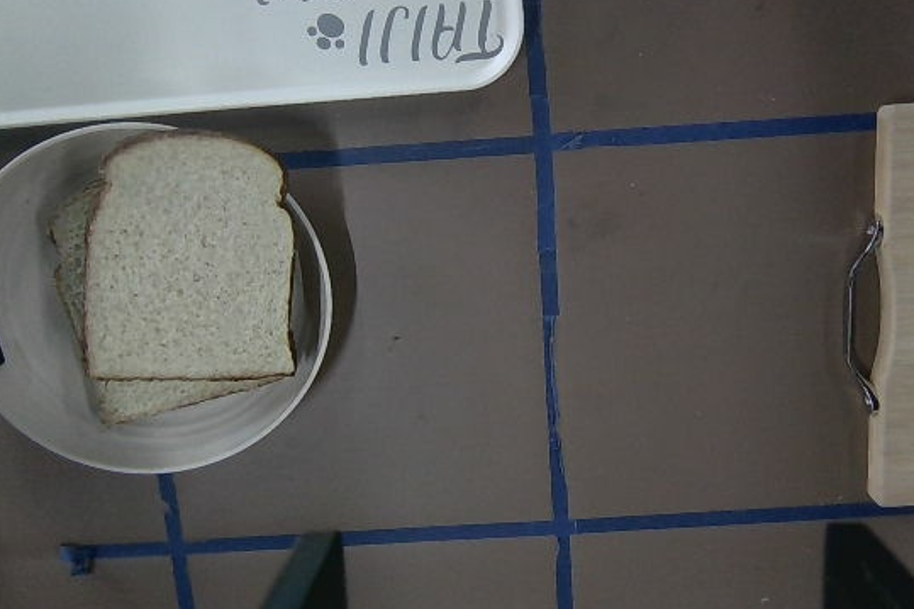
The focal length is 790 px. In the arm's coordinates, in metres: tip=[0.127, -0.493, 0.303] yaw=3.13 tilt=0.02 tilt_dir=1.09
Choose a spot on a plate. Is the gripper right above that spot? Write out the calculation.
Plate: pixel (39, 387)
Going straight down, the gripper lands at: (547, 291)
Gap right in the image ≈ -0.298 m
Gap up in the image ≈ -0.047 m
Image right, in the arm's axes = (cos(yaw), sin(yaw)) = (cos(3.13), sin(3.13)) = (-1.000, 0.012)
Image up, in the arm's axes = (-sin(yaw), cos(yaw)) = (-0.012, -1.000)
Move = gap right × image right + gap up × image up = -0.298 × (-1.000, 0.012) + (-0.047) × (-0.012, -1.000) = (0.299, 0.043) m
New position = tip + move = (0.127, -0.493) + (0.299, 0.043) = (0.426, -0.450) m
Length of the move = √(0.299² + 0.043²) = 0.302 m
Lined up (within 0.02 m)? 0.302 ≥ 0.02, so no
